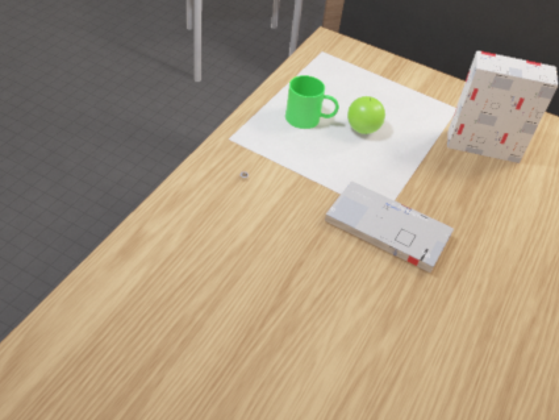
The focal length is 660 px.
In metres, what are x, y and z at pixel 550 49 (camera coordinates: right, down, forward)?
(0.680, -0.402, 1.639)

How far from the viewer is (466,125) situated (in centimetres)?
138.0

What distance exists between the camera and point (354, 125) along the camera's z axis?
1.403 m

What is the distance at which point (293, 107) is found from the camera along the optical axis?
4.574 feet

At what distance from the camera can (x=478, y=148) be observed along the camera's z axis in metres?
1.415

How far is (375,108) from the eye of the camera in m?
1.383

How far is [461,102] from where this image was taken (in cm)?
138.1

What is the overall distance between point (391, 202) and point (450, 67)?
70.2cm

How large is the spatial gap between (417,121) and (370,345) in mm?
607

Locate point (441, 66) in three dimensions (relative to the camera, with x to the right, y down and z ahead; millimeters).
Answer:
(449, -398, 1819)

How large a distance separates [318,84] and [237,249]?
17.37 inches

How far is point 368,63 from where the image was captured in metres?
1.622

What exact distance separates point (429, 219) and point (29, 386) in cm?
74.9

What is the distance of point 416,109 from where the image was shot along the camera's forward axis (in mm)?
1512

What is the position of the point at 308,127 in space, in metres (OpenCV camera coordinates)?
(0.063, -0.180, 1.424)

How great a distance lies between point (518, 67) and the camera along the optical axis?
1295 millimetres
